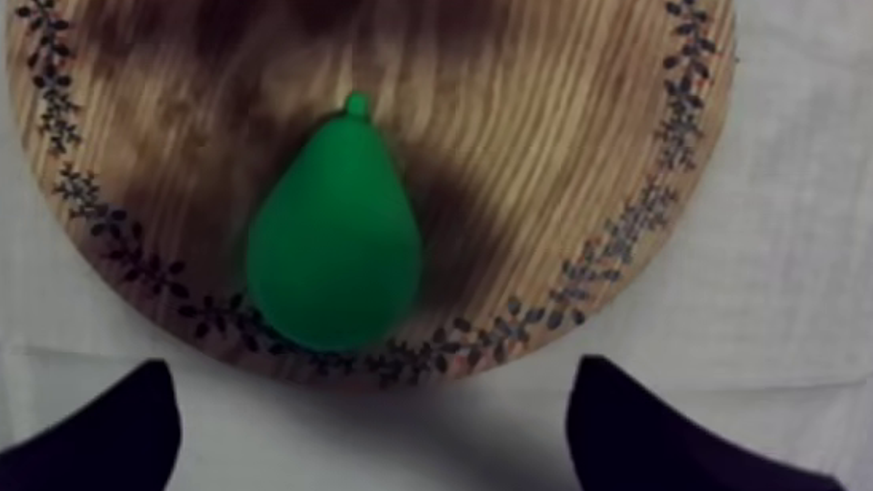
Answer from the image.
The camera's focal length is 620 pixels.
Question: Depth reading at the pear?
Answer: That's 191 mm.

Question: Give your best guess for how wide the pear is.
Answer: That'd be about 57 mm.

